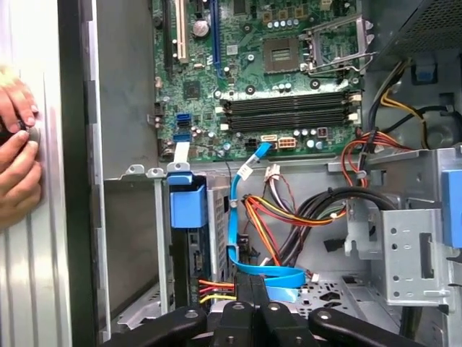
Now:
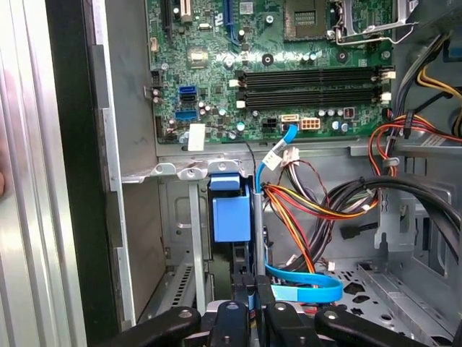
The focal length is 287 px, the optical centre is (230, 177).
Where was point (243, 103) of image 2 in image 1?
[227, 125]
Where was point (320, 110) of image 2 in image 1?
[295, 130]
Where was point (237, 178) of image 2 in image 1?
[189, 176]
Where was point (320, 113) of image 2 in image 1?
[295, 133]
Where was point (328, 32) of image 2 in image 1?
[301, 64]
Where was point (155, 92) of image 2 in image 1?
[157, 119]
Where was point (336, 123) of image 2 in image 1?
[311, 141]
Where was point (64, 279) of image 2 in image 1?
hidden
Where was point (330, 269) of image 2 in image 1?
[313, 280]
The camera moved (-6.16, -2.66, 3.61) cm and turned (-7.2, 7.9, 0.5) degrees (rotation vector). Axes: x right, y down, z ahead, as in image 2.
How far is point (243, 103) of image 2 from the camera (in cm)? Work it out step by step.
Match in image 1: (227, 125)
Lens distortion: small
With the camera's turn undone = (227, 125) rotated by (7.2, -7.9, -0.5) degrees = (186, 86)
Parallax in x = 186 - 243 = -57 px
Pixels from centre = 186 - 230 = -44 px
Depth = (focal length · move right - pixels from centre · move ahead) / parallax = (287 · (-6.16) - (-44) · 3.61) / (-57) = (-1767.92 - (-158.84)) / (-57) = -1609.08 / (-57) = 28.2 cm
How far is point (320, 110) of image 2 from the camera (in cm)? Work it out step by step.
Match in image 1: (295, 130)
Lens distortion: small
With the camera's turn undone = (295, 130) rotated by (7.2, -7.9, -0.5) degrees = (255, 93)
Parallax in x = 255 - 320 = -65 px
Pixels from centre = 255 - 230 = 25 px
Depth = (focal length · move right - pixels from centre · move ahead) / parallax = (287 · (-6.16) - 25 · 3.61) / (-65) = (-1767.92 - 90.25) / (-65) = -1858.17 / (-65) = 28.6 cm
